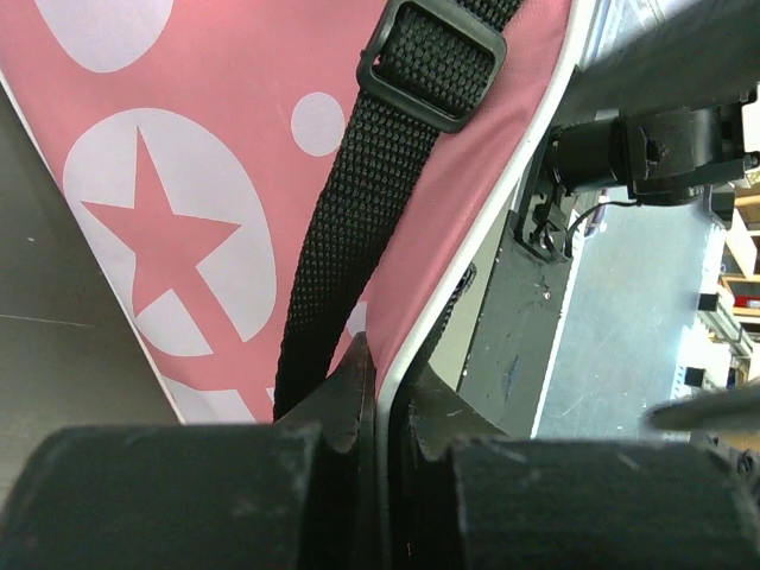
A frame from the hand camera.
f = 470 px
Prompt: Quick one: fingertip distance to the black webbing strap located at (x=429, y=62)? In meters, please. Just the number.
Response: 0.09

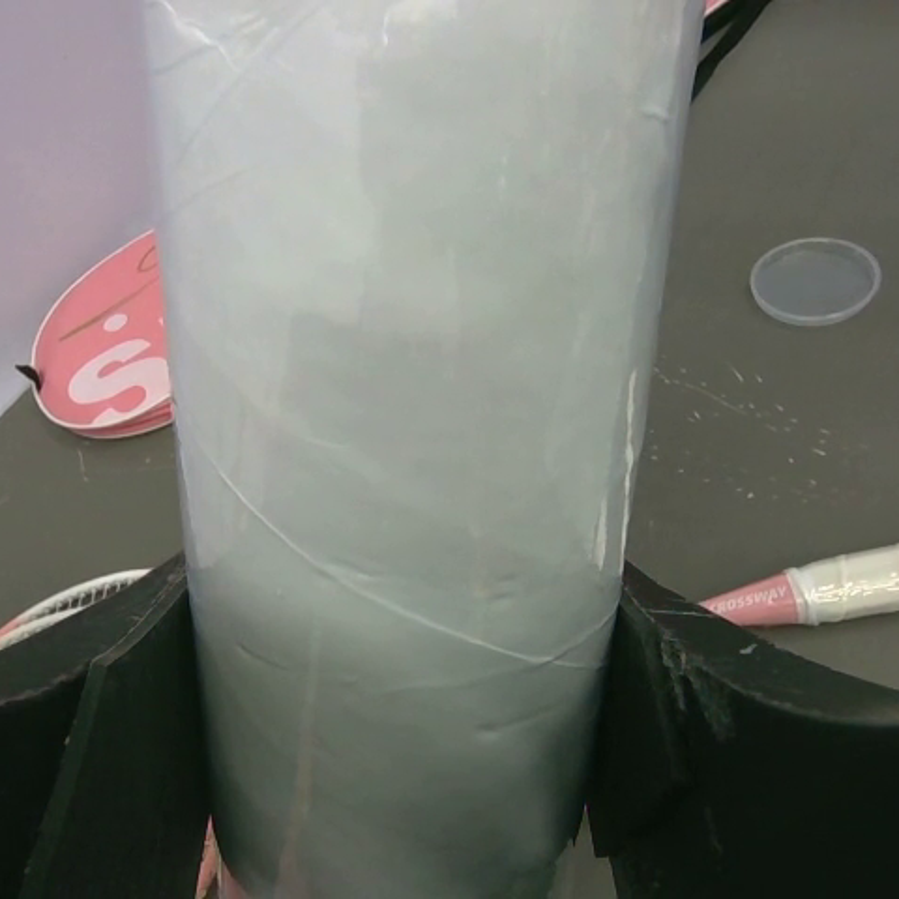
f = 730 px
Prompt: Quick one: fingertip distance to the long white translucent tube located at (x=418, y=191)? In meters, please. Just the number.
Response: 0.10

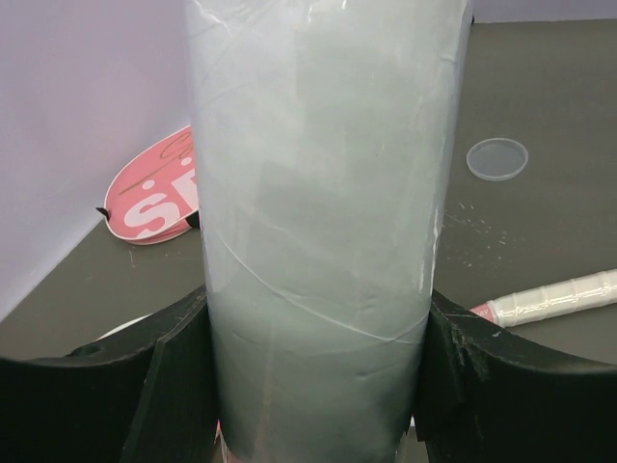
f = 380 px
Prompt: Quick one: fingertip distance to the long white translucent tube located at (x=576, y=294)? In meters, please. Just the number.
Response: 0.27

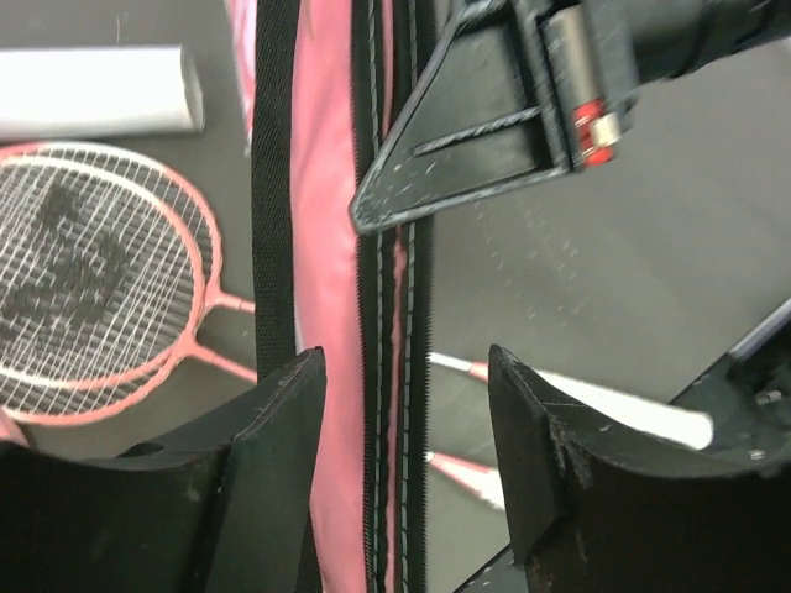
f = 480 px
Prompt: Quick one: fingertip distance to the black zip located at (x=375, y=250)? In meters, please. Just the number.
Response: 0.05

